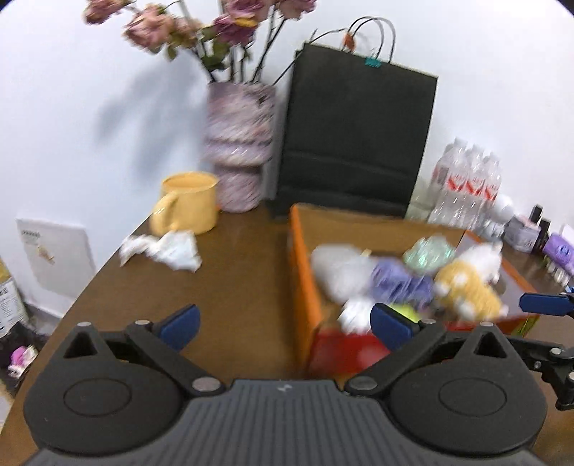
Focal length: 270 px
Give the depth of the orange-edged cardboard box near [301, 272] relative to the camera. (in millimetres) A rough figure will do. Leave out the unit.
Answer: 247
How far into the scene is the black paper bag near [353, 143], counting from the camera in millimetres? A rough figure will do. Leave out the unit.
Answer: 435
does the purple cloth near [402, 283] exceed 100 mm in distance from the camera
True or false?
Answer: True
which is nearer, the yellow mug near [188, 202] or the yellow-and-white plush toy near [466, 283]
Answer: yellow-and-white plush toy
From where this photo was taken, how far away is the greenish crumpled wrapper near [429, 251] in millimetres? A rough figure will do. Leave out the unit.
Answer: 357
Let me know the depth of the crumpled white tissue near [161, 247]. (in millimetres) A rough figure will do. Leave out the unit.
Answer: 338
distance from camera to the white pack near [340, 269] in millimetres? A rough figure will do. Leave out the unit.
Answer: 281
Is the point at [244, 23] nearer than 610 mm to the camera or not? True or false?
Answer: True
